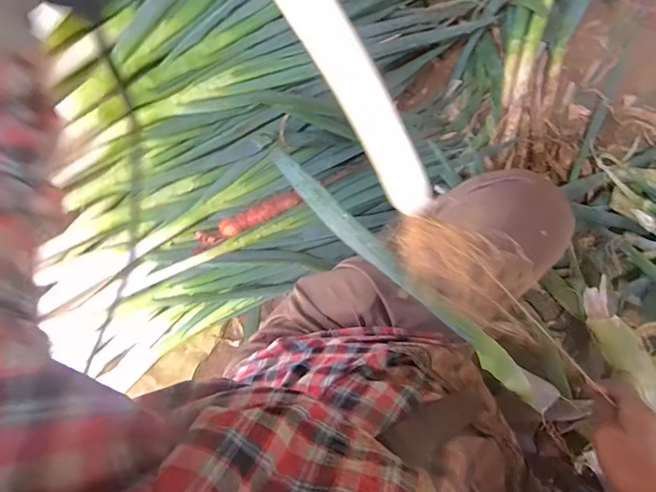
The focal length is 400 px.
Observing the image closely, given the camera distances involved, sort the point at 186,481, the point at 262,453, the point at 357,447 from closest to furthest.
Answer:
the point at 186,481 → the point at 262,453 → the point at 357,447

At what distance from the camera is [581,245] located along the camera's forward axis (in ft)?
2.392

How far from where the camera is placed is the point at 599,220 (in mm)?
744

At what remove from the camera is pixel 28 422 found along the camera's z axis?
0.512 ft

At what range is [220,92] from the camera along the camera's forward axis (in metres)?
0.673

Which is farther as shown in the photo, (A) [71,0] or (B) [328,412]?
(B) [328,412]

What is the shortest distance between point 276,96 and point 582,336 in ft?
2.000

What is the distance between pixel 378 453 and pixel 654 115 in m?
0.984

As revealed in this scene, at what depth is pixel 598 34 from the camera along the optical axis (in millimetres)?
835

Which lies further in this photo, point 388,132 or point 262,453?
point 388,132

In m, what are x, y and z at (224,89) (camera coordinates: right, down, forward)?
(-0.163, -0.252, 0.671)

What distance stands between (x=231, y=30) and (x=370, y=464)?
0.665 meters

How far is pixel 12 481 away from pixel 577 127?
98.3 cm

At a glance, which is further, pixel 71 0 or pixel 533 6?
pixel 533 6

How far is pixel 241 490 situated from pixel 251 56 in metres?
0.646

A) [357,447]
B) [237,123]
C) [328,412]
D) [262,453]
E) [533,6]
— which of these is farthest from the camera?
[533,6]

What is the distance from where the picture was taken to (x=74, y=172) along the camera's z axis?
651 millimetres

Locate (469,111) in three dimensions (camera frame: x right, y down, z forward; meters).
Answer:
(0.309, -0.291, 0.840)

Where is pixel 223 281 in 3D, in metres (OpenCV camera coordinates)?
(-0.198, 0.070, 0.805)

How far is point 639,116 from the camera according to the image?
0.811m

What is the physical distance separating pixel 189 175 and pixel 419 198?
0.559 metres

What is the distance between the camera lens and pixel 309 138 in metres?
0.747

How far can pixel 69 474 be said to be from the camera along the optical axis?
0.541 ft
